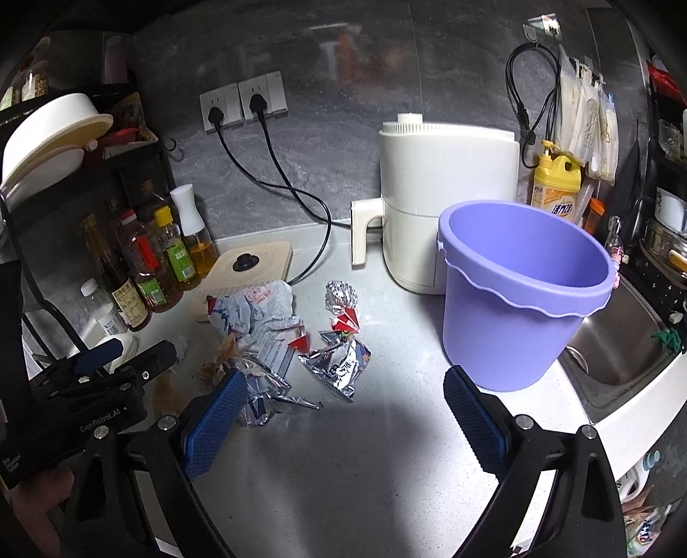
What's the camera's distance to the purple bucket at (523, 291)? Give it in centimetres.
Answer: About 15.4 centimetres
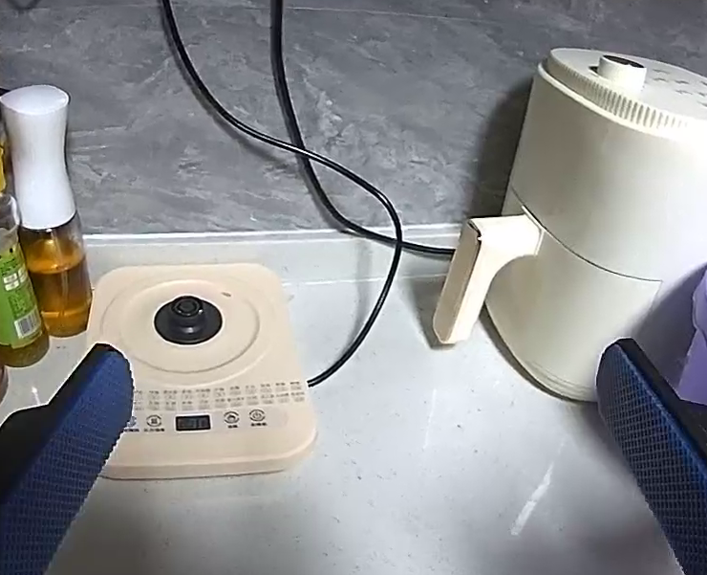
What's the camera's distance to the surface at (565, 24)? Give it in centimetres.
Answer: About 49.9 centimetres
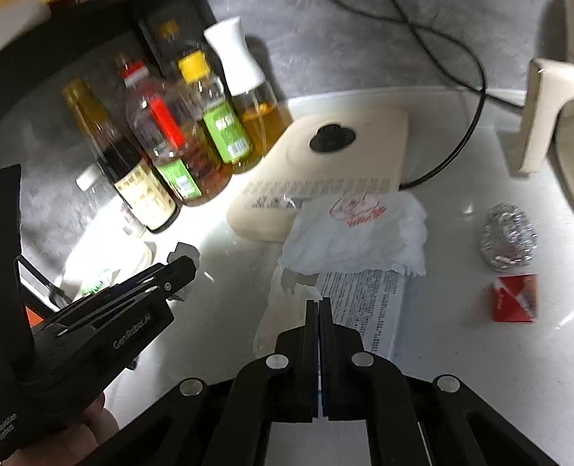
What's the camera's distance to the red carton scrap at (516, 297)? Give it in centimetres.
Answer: About 14.1 centimetres
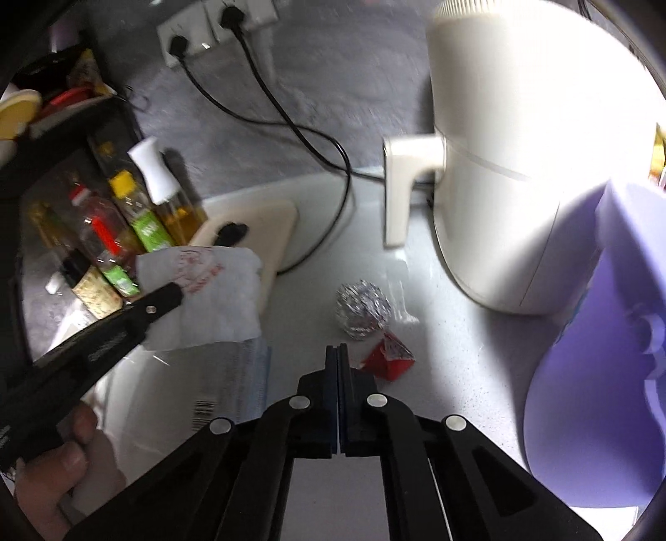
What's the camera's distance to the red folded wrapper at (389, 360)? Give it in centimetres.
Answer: About 18.4 centimetres
